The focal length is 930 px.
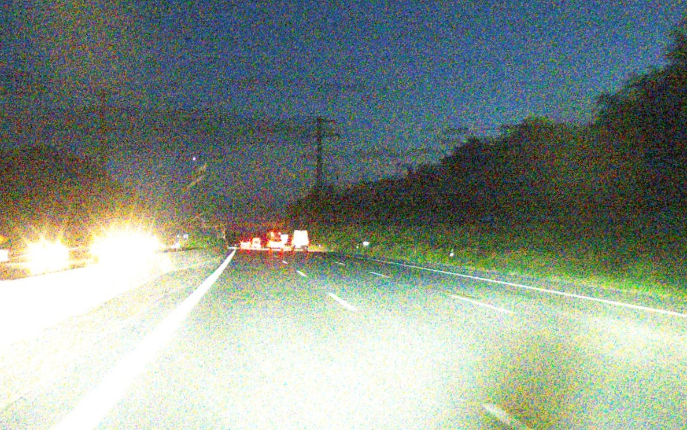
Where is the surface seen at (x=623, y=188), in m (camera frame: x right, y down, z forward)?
(13.08, -1.16, 44.79)

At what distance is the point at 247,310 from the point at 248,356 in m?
7.35

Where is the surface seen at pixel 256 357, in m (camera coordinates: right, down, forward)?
(-1.09, 1.70, 11.61)

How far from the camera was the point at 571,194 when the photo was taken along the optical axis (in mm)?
55565

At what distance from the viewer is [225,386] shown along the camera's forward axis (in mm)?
9530

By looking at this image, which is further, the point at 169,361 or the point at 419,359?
the point at 419,359

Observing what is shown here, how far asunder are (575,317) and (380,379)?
10181 mm

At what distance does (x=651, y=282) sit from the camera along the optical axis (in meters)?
30.8

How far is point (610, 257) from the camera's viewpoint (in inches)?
1427

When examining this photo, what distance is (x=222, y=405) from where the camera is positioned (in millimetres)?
8475

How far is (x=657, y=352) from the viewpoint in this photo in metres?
13.4

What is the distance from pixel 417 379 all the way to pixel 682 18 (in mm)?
43523

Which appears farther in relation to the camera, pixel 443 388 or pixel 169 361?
pixel 169 361

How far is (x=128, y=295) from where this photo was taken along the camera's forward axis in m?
23.7

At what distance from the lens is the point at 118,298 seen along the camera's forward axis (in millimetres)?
22215

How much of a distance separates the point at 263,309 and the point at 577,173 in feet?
127

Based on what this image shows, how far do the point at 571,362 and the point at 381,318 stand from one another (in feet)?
21.5

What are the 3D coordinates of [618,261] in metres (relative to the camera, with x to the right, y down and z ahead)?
(10.17, 1.64, 35.44)

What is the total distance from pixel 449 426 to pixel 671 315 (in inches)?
549

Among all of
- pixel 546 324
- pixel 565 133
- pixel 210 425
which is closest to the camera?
pixel 210 425

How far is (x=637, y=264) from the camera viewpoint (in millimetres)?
31587

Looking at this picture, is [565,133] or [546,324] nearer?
[546,324]

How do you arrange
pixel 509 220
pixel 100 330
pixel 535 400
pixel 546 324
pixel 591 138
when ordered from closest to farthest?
pixel 535 400 < pixel 100 330 < pixel 546 324 < pixel 591 138 < pixel 509 220
